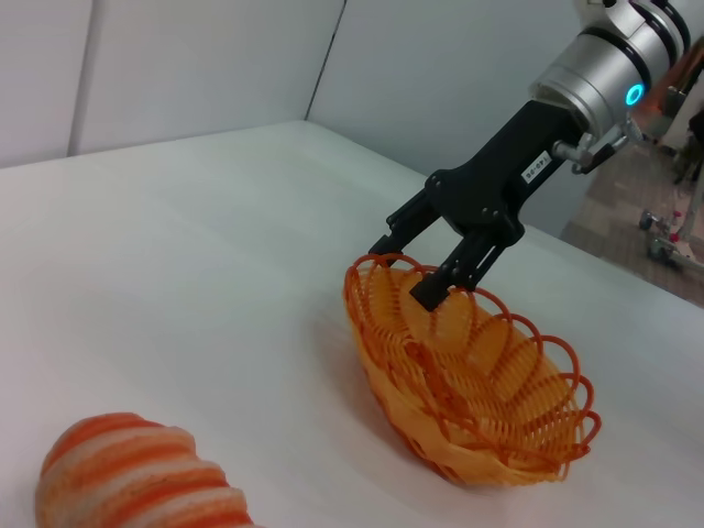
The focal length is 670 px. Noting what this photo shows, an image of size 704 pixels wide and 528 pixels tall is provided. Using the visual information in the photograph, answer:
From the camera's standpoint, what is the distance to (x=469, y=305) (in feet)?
1.409

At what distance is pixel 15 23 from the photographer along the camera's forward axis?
0.407 meters

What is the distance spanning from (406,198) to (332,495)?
0.457m

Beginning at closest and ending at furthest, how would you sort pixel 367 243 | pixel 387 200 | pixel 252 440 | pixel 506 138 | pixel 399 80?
1. pixel 252 440
2. pixel 506 138
3. pixel 367 243
4. pixel 387 200
5. pixel 399 80

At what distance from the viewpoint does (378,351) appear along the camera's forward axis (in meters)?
0.345

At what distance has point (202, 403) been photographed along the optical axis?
32.1 centimetres

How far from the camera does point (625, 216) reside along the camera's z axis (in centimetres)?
345.6

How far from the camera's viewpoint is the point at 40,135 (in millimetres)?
473

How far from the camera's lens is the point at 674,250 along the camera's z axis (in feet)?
10.179

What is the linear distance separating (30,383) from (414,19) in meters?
0.620

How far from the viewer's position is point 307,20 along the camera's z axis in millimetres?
722

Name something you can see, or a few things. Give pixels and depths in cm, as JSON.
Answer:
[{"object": "basket", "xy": [485, 386], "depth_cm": 40.6}]

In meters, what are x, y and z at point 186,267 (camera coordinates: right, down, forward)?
(-0.100, 0.000, 0.426)

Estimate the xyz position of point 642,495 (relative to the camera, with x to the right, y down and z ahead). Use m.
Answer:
(0.168, 0.129, 0.382)

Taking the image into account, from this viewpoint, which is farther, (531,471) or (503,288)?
(503,288)

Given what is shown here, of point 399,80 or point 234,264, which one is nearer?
point 234,264

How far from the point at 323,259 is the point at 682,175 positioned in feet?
15.341

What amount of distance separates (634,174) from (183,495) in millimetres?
4744
